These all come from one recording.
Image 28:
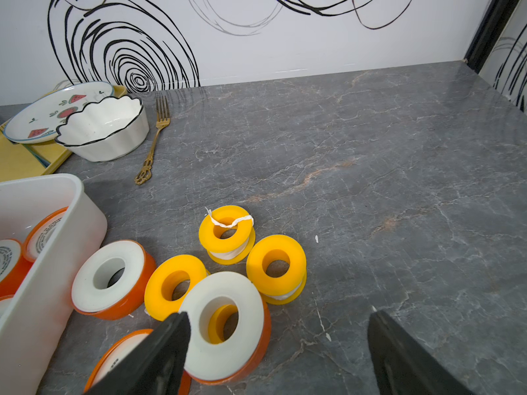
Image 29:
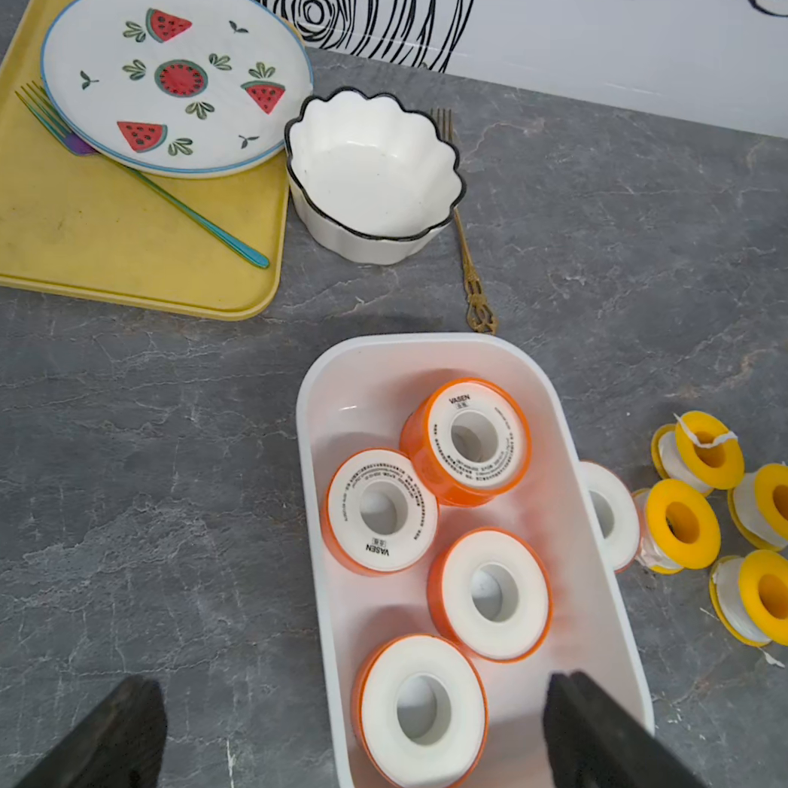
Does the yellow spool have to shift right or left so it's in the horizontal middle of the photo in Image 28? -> Right.
